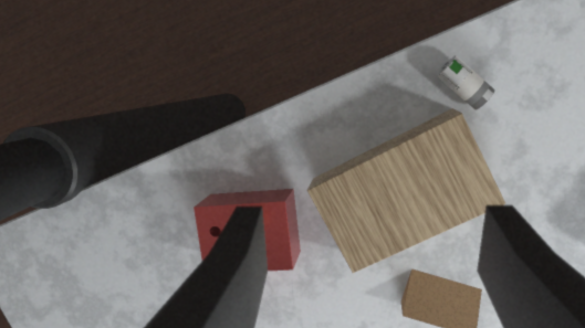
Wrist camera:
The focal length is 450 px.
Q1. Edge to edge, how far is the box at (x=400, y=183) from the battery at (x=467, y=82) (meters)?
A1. Approximately 0.012 m

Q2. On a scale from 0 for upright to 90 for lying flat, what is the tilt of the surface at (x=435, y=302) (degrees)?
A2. Approximately 54 deg

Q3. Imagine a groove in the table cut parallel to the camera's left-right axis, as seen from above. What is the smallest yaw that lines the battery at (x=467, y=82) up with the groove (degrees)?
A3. Approximately 39 deg

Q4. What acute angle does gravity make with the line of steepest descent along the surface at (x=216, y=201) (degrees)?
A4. Approximately 1 deg

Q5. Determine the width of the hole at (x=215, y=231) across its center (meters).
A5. Approximately 0.011 m

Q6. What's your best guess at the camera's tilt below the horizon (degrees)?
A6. Approximately 74 deg

